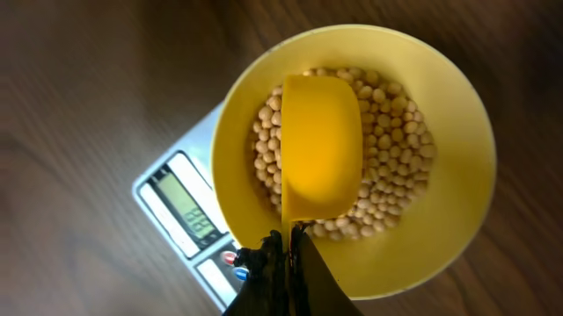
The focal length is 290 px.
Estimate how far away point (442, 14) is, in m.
0.18
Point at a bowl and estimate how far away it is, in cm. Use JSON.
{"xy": [380, 264], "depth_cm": 14.3}
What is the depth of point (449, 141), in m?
0.14
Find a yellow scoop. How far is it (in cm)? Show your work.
Pixel: (321, 145)
Edge pixels: (321, 76), (321, 218)
Apparent size = 218 - 76 = 142 px
Real size ≈ 5.3 cm
Distance from the camera = focal length × real size / apparent size = 290 × 5.3 / 142 = 10.8 cm
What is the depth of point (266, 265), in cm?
7.6
